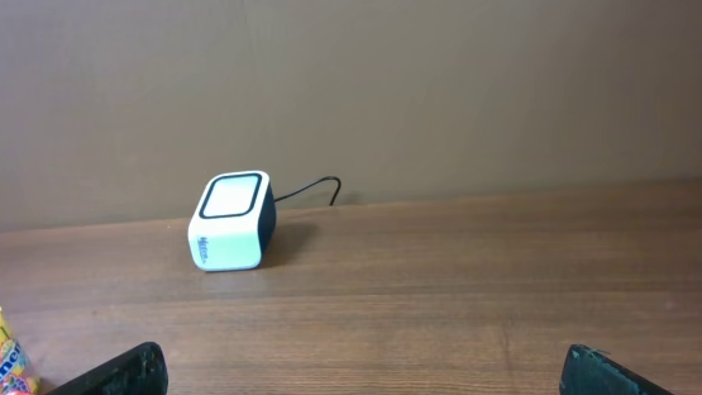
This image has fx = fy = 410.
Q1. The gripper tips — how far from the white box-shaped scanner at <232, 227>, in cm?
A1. Distance is 42.4cm.

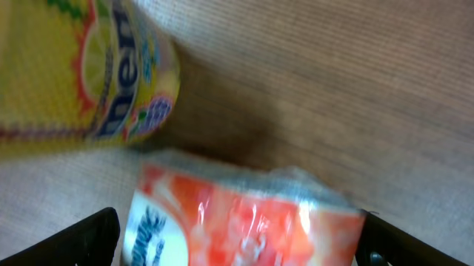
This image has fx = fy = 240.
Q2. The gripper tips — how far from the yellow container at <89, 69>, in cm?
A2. Distance is 7.3cm.

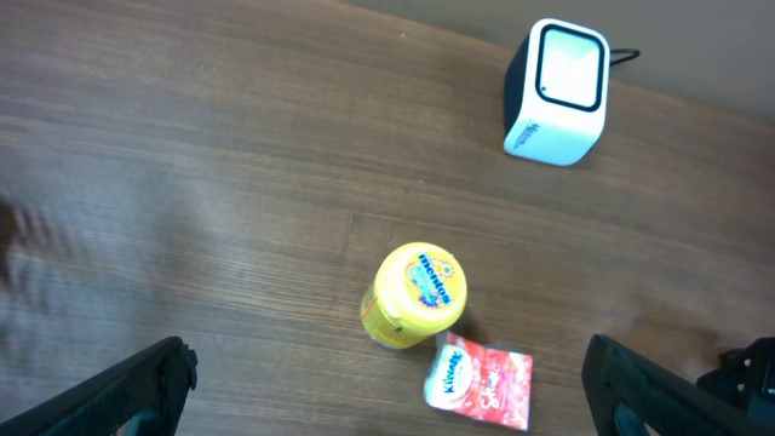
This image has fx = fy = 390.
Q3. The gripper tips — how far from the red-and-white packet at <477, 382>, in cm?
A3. Distance is 21.2cm.

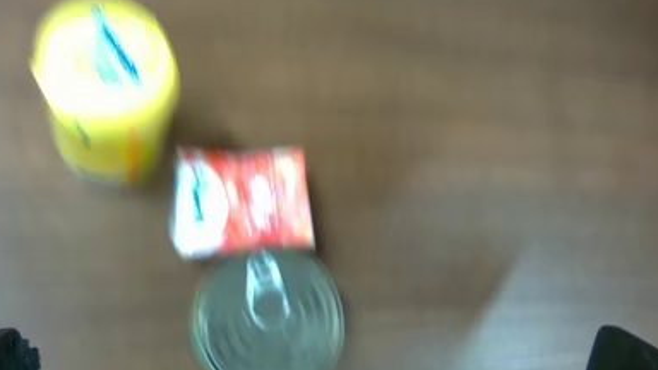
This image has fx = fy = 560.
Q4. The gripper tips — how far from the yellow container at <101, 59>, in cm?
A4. Distance is 17.1cm.

